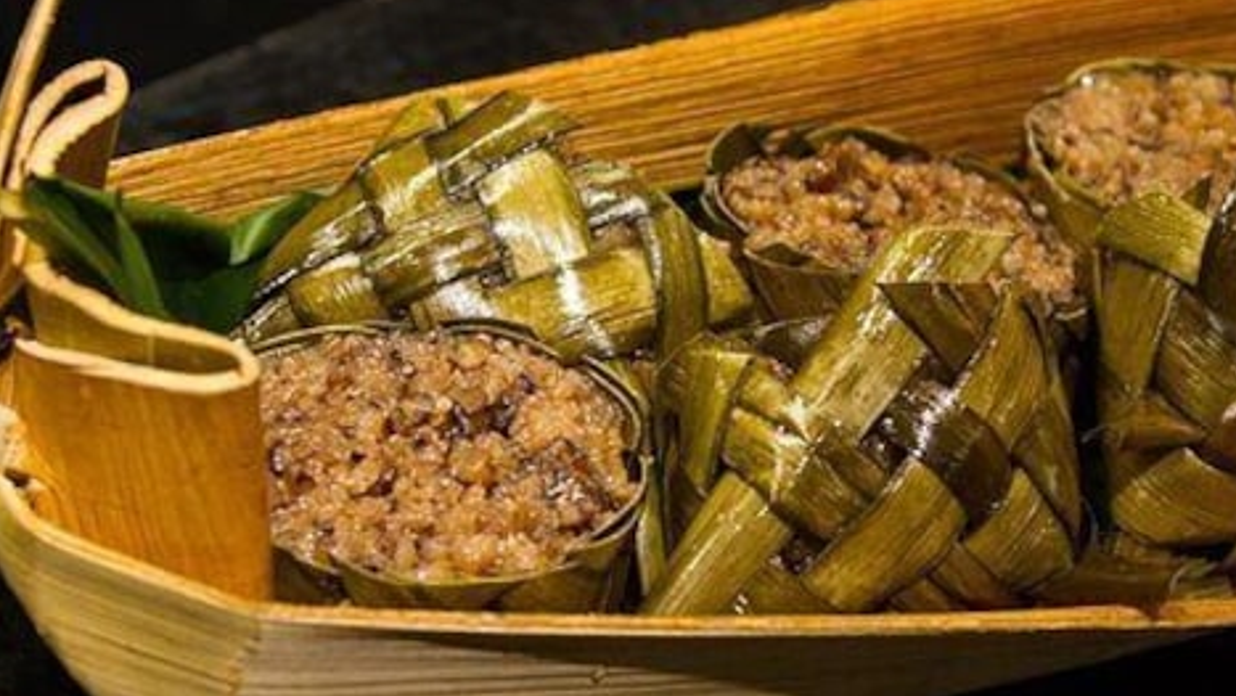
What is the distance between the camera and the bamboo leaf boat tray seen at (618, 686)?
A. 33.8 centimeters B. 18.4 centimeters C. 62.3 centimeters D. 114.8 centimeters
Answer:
C.
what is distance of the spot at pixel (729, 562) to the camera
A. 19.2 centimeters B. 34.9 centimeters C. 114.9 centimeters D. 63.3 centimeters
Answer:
D.
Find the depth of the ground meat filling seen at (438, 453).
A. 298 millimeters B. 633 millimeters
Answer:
B.
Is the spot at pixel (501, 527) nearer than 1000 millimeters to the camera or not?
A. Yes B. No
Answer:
A.
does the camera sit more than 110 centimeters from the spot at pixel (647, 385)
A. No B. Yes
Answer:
A.
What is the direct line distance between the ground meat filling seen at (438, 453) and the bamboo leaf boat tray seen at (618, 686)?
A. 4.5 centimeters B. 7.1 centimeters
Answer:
A.
